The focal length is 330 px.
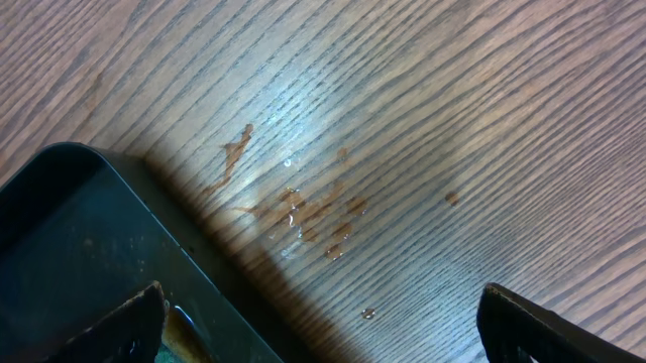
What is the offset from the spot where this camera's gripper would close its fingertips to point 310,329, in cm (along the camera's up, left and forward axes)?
(-5.7, 0.6, 10.7)

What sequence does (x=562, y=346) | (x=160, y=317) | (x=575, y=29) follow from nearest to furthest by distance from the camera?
(x=562, y=346) < (x=160, y=317) < (x=575, y=29)

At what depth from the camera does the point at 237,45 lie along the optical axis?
0.185 metres

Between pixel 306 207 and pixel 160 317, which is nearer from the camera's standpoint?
pixel 160 317

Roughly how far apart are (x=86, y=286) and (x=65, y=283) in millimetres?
14

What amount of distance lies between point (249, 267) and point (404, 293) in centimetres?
9.5

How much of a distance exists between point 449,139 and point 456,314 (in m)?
0.105

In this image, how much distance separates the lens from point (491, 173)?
0.612 feet

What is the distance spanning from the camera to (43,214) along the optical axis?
0.192 m

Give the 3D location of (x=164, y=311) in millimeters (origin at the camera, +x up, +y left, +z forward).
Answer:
(-39, 46, 96)

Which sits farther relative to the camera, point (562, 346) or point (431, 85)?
point (431, 85)

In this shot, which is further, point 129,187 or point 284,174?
point 284,174

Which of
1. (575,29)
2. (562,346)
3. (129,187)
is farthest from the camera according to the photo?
(575,29)

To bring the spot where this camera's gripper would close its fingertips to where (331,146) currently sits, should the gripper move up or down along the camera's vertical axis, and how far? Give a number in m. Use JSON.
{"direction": "up", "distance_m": 0.054}

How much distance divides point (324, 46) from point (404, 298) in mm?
155

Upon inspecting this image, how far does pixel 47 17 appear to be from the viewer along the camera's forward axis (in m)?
0.187

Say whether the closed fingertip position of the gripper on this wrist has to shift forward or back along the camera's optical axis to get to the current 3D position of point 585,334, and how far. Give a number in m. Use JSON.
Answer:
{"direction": "back", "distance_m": 0.031}

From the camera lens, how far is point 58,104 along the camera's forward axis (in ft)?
0.633

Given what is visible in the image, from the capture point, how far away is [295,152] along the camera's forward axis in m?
0.190

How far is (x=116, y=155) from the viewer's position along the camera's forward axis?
0.167 m

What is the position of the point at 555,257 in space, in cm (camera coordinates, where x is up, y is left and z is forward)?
(-4.5, -13.8, 19.0)

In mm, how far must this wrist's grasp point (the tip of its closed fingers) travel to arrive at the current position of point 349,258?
103

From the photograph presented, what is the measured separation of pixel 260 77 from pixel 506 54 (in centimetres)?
13.7

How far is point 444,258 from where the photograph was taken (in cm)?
19.3

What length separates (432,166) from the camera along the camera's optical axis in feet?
0.615

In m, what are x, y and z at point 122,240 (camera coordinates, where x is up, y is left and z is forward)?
(-0.036, 0.119, 0.196)

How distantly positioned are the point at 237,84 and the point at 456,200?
14.3 centimetres
